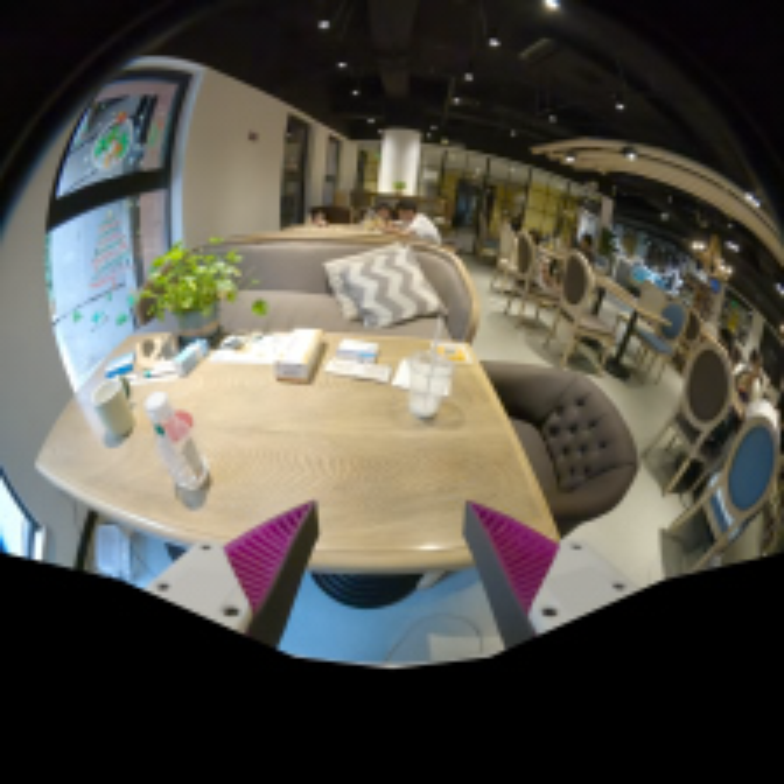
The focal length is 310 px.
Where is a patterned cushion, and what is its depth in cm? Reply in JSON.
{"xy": [379, 288], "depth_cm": 138.2}
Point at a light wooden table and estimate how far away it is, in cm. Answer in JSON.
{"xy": [334, 456], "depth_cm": 49.2}
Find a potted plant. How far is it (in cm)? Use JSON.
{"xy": [183, 288], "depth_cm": 60.5}
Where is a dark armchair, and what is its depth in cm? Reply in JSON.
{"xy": [579, 439], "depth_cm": 81.3}
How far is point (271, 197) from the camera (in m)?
2.772
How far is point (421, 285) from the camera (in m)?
1.430
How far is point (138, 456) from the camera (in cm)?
40.8
